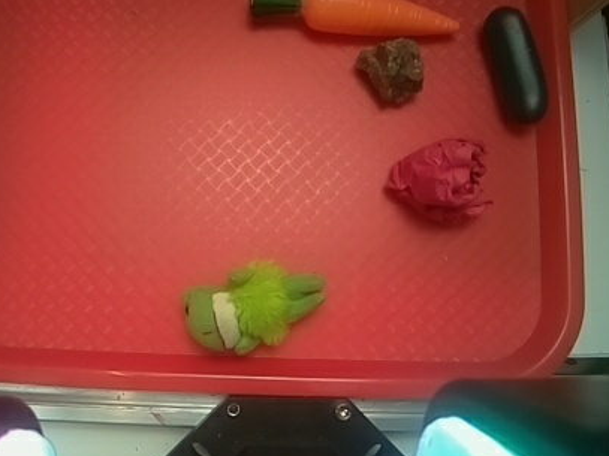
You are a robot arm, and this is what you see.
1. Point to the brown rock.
(391,72)
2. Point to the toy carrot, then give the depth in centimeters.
(356,8), 29.9 centimetres
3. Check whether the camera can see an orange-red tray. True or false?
true
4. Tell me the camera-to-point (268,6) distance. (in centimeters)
29.6
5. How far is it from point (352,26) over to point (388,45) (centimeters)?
3.1
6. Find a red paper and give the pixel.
(440,178)
